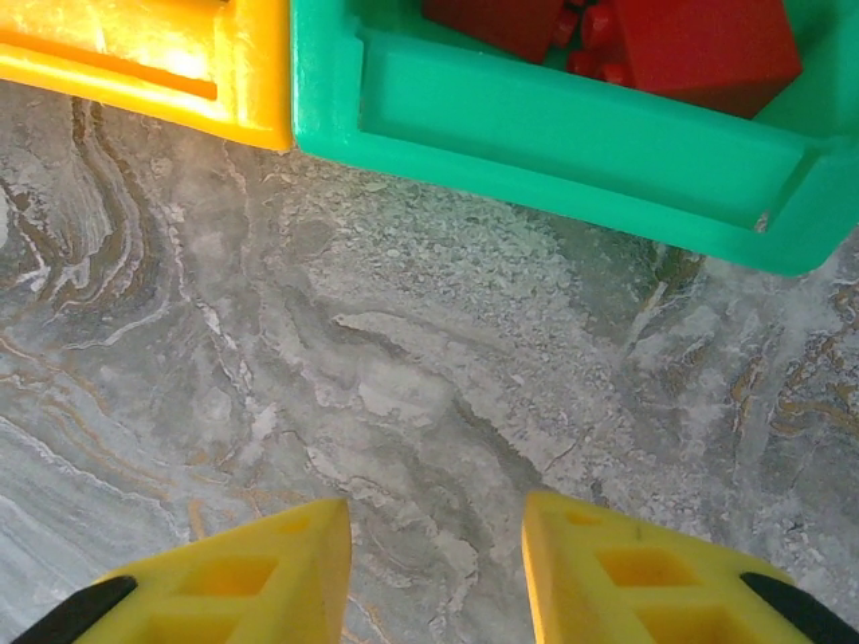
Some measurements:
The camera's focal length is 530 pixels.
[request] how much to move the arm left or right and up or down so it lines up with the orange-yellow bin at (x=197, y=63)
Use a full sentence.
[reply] Pointing the fingers straight at the orange-yellow bin calls for a shift of 0.052 metres to the left and 0.075 metres up.
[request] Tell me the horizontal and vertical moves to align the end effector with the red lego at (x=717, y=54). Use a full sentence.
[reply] To face the red lego at (x=717, y=54) head-on, the hand should translate 0.064 metres to the right and 0.077 metres up.
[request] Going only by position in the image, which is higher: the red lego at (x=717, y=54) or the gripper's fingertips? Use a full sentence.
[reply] In the image, the red lego at (x=717, y=54) appears higher than the gripper's fingertips.
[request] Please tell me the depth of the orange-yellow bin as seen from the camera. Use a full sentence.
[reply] The camera's distance to the orange-yellow bin comes out to 0.113 metres.
